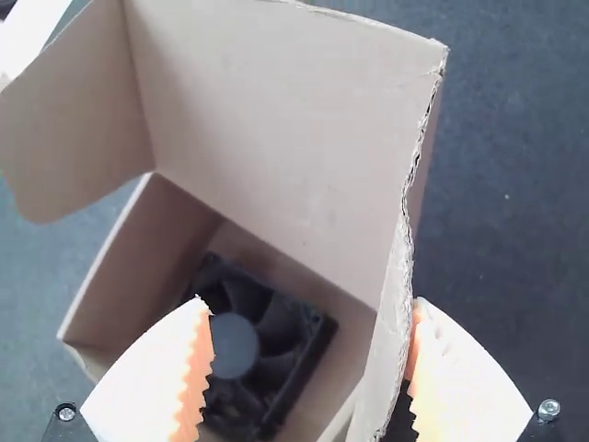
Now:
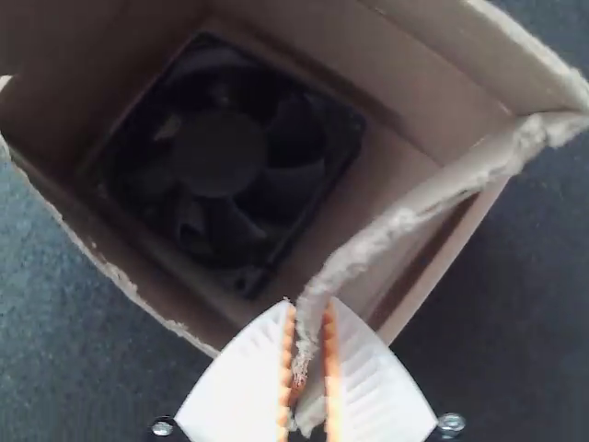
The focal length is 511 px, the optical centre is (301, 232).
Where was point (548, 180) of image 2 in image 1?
[502, 318]
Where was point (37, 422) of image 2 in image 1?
out of view
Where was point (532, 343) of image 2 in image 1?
out of view
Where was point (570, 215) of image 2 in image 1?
[524, 345]
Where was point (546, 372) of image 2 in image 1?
out of view
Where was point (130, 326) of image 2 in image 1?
out of view
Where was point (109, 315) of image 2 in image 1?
out of view
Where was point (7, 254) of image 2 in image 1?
hidden
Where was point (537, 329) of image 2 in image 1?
out of view
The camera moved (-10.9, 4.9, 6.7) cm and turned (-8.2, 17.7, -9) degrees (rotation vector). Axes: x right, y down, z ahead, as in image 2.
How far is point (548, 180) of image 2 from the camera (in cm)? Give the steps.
In image 1: (502, 318)
Lens distortion: too large to triangulate
Depth ≈ 24.2 cm
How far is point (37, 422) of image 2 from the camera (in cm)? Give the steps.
In image 1: out of view, so can't triangulate
Depth ≈ 21.9 cm
